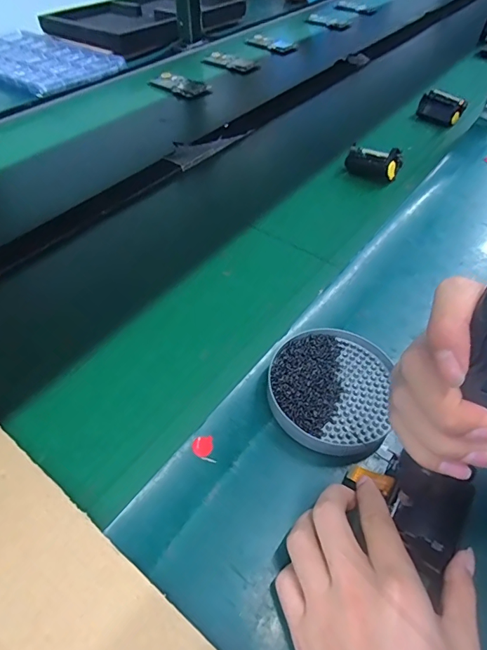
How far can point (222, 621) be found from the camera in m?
0.267

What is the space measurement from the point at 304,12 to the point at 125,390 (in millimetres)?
1298

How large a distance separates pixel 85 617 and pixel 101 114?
2.524ft

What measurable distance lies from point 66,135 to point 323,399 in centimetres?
64.8

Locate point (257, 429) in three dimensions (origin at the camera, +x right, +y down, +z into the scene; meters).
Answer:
(0.011, 0.087, 0.353)

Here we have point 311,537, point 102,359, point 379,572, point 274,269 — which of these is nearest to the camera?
point 379,572

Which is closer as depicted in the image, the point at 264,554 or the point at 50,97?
the point at 264,554

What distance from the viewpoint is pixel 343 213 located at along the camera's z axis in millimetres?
585

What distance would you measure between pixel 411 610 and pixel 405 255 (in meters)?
0.373

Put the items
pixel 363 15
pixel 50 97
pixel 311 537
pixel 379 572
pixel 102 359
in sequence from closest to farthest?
pixel 379 572
pixel 311 537
pixel 102 359
pixel 50 97
pixel 363 15

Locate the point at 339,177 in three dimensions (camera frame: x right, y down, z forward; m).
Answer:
(0.146, -0.224, 0.647)

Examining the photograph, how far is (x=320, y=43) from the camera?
1.215 meters

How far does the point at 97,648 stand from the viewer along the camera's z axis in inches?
9.82

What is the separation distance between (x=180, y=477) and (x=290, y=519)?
0.087 metres

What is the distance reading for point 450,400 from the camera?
7.68 inches

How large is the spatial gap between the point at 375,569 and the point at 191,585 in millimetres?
119

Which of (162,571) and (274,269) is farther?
(274,269)

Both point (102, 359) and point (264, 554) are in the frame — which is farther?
point (102, 359)

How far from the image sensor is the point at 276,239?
534 millimetres

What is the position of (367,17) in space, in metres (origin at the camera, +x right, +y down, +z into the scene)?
(0.371, -0.919, 1.273)

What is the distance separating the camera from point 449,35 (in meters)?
1.294

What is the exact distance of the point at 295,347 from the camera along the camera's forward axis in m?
0.388

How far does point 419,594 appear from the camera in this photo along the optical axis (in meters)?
0.228
